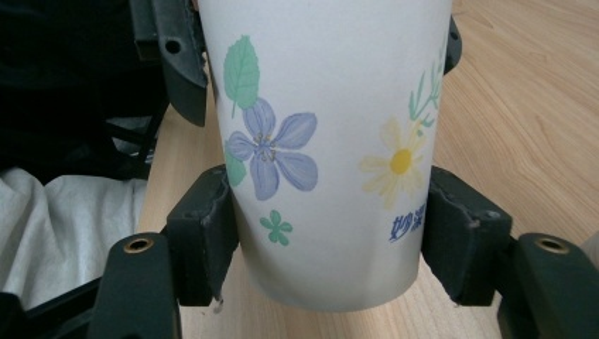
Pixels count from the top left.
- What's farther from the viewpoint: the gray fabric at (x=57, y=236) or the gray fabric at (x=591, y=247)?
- The gray fabric at (x=57, y=236).
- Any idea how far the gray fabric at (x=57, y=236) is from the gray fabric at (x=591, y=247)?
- Roughly 367 mm.
